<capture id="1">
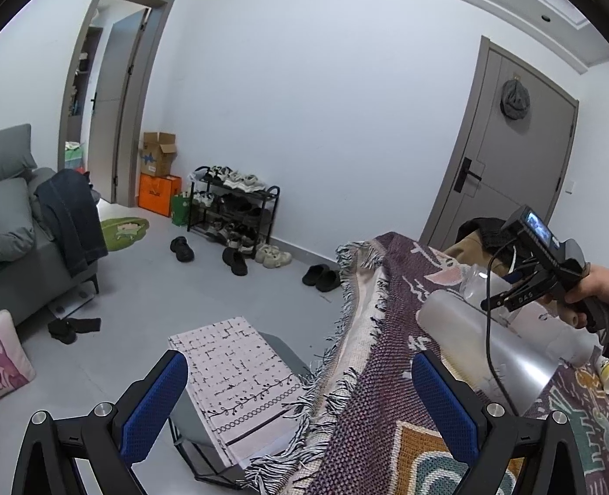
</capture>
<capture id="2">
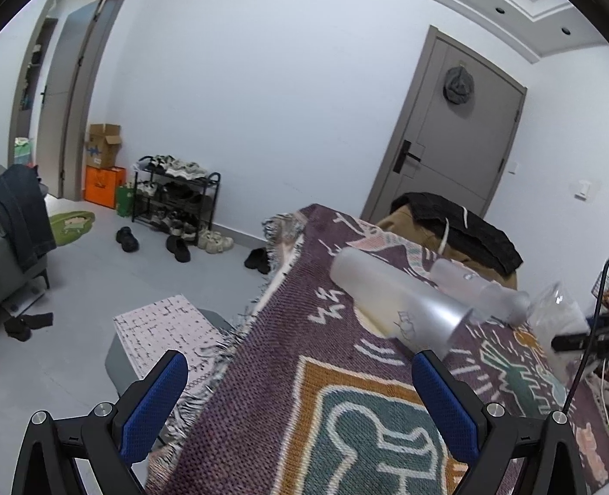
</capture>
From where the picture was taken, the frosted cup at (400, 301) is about 0.27 m away.
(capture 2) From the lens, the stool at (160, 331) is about 0.54 m away.
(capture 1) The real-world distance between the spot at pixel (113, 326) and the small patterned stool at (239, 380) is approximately 0.88 m.
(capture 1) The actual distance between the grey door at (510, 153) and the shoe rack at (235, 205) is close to 1.92 m.
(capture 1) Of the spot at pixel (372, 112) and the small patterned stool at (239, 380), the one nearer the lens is the small patterned stool at (239, 380).
